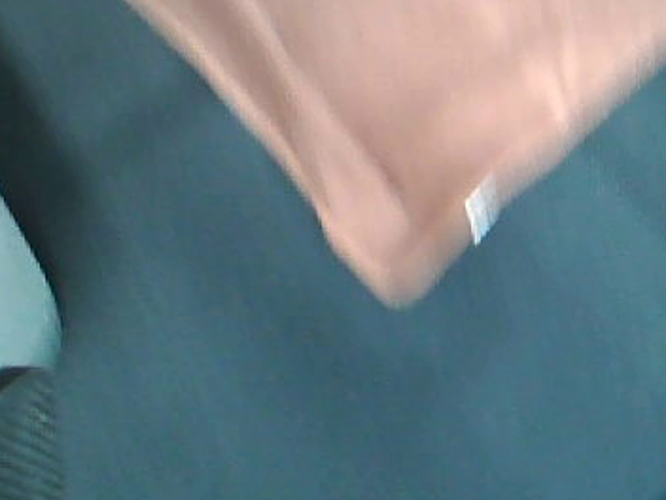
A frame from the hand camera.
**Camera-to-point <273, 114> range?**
17.7in

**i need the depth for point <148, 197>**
17.6in

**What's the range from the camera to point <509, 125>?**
17.3in

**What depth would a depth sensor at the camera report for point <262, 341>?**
17.3in

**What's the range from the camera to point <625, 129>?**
17.6in

